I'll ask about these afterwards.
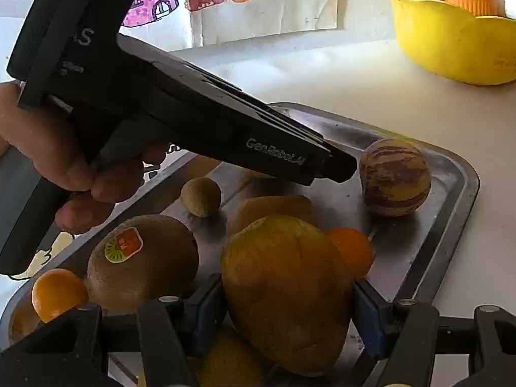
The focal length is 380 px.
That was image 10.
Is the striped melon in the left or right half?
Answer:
right
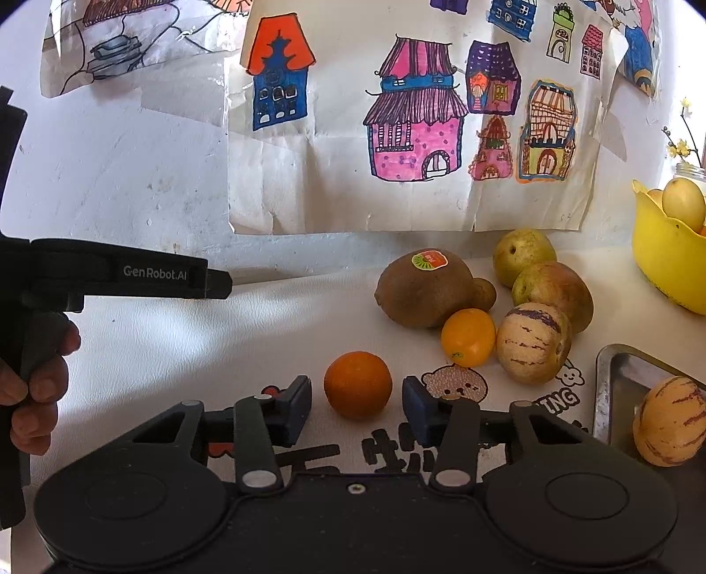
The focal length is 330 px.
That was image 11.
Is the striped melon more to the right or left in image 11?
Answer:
right
